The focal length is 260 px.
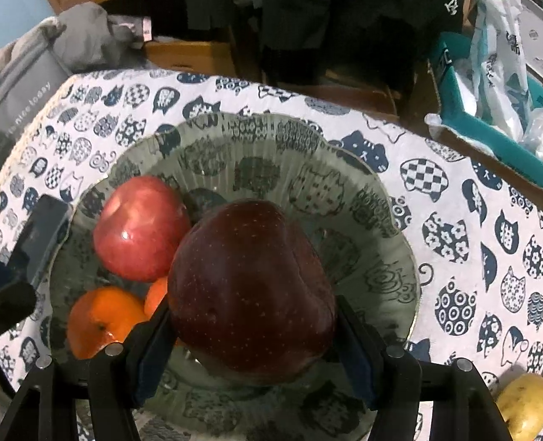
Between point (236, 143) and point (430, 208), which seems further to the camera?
point (236, 143)

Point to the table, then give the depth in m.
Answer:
(454, 222), 0.150 m

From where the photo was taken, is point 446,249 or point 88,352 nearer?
point 88,352

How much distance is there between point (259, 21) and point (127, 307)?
483 millimetres

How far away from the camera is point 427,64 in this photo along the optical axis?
12.75 inches

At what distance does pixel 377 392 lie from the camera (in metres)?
0.060

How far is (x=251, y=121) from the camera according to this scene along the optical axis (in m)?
0.213

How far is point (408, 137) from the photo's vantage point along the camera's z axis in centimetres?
18.9

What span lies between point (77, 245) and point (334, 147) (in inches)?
8.70

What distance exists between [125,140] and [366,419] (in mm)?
321

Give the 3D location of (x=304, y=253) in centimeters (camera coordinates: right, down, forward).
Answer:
(1.1, 1.1, 8.4)

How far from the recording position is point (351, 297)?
154 millimetres

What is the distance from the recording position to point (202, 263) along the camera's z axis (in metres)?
0.079

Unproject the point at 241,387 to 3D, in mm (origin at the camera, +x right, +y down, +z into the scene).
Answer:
(-18, 109, 144)

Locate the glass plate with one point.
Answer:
(370, 197)

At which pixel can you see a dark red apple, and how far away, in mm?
(251, 290), 72 mm

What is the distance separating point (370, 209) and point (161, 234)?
0.132 meters

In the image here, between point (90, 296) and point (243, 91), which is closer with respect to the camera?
point (90, 296)

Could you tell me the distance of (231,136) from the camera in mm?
215

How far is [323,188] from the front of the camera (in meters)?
0.180
